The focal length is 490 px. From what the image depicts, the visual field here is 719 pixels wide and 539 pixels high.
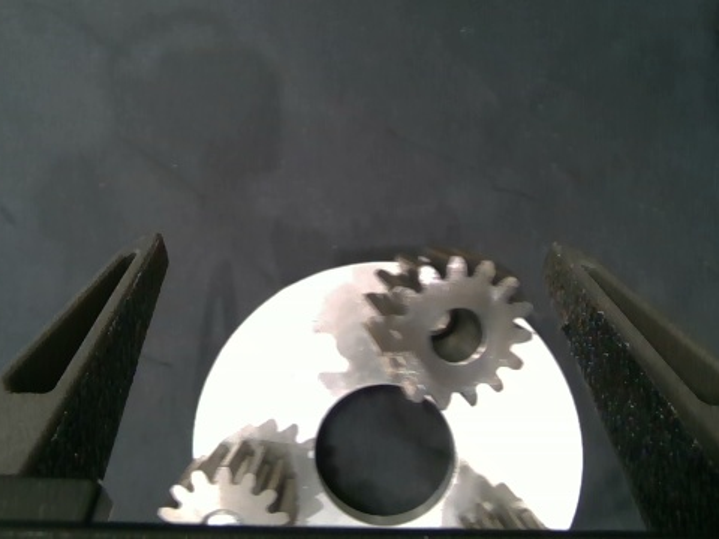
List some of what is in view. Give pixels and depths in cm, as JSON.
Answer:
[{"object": "smaller gear", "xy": [450, 330], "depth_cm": 14.8}, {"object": "round silver plate", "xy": [270, 373], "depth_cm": 16.7}]

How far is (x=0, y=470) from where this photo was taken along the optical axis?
5.9 centimetres

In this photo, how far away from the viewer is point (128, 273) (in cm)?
10.1

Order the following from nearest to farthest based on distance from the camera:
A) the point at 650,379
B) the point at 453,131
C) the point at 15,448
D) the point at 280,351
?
the point at 15,448
the point at 650,379
the point at 280,351
the point at 453,131

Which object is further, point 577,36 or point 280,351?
point 577,36

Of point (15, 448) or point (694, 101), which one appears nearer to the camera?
point (15, 448)

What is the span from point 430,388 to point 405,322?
2.0 cm

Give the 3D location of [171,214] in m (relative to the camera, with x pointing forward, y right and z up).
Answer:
(0.181, -0.073, 0.021)

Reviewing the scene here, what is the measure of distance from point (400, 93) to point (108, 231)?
124mm

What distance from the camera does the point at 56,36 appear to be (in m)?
0.181

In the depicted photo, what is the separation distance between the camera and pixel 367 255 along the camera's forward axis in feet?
0.603

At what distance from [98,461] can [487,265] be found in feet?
0.343

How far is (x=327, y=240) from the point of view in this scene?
18.4cm

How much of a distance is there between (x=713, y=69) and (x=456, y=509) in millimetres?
188

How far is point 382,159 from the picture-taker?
0.609 ft

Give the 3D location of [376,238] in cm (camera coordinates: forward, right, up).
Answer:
(18.4, 0.6, 1.2)

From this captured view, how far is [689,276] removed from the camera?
0.190m

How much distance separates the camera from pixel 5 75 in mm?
180
